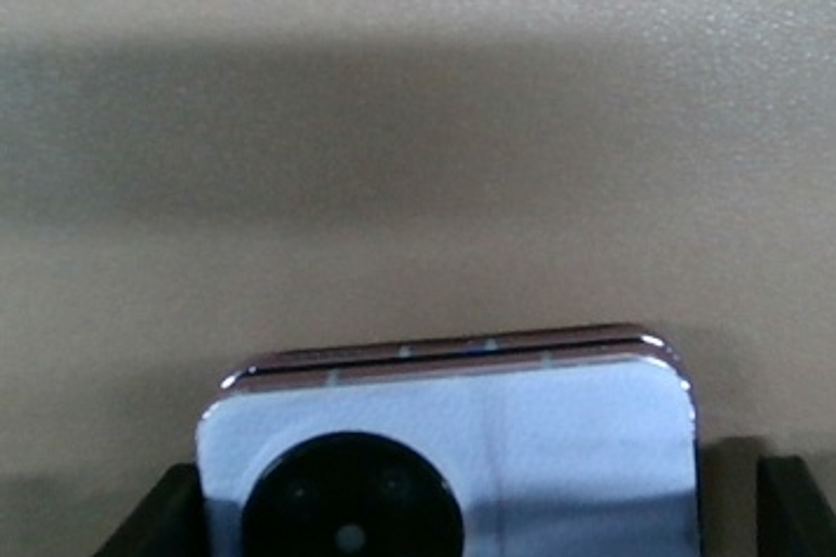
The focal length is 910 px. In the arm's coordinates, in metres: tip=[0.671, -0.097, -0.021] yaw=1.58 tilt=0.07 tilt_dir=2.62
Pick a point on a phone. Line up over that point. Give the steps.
Phone: pixel (454, 522)
Spot straight below the gripper: (490, 475)
Error right in the picture ≈ -0.004 m
Error up in the picture ≈ 0.006 m, after correcting for the viewing angle (in raw pixels, the point is below the landing spot)
Picture right, in the arm's axes = (cos(yaw), sin(yaw)) = (cos(1.58), sin(1.58)) = (-0.009, 1.000)
Picture up, in the arm's axes = (-sin(yaw), cos(yaw)) = (-1.000, -0.009)
Move = error right × picture right + error up × picture up = -0.004 × (-0.009, 1.000) + 0.006 × (-1.000, -0.009) = (-0.006, -0.004) m
Target = tip + move = (0.671, -0.097) + (-0.006, -0.004) = (0.665, -0.101) m
Length of the move = √((-0.006)² + (-0.004)²) = 0.007 m
Lined up before moving (within 0.02 m)? 0.007 < 0.02, so yes
